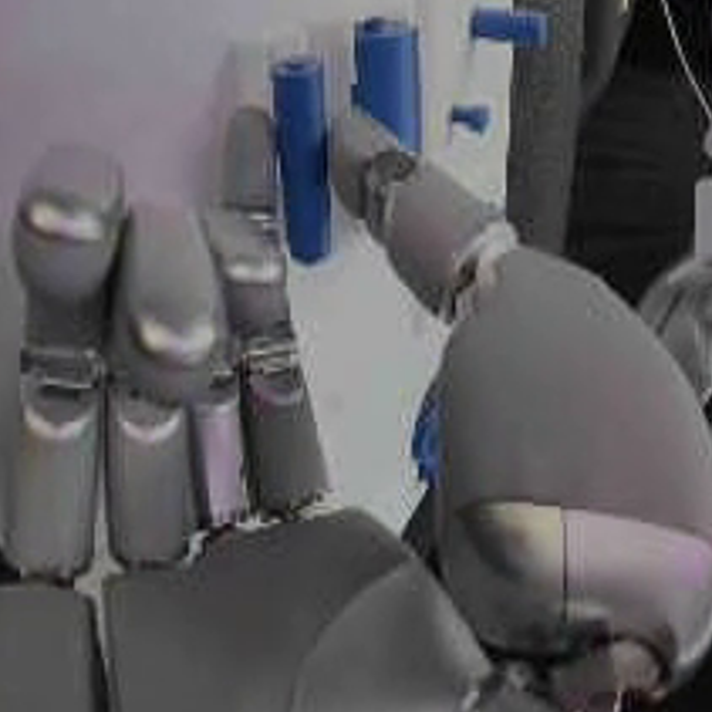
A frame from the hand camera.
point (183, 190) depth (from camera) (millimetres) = 121
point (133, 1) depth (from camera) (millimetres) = 90
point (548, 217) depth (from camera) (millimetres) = 566
